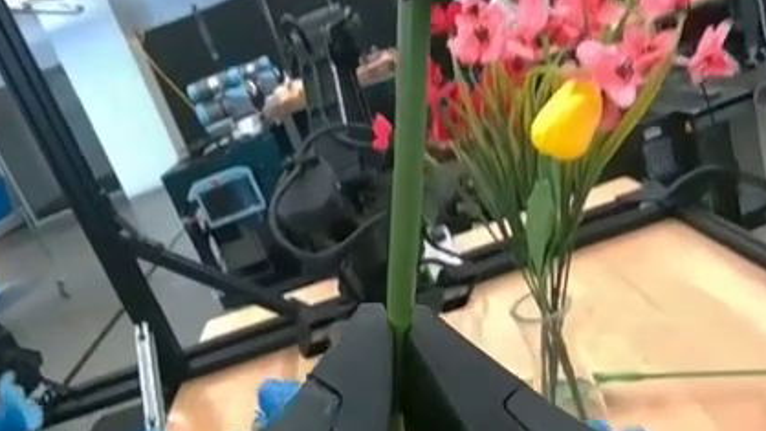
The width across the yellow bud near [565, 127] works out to 1.2in.
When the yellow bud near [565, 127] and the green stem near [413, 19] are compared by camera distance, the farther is the yellow bud.
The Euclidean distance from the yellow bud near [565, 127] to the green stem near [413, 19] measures 10.4in.
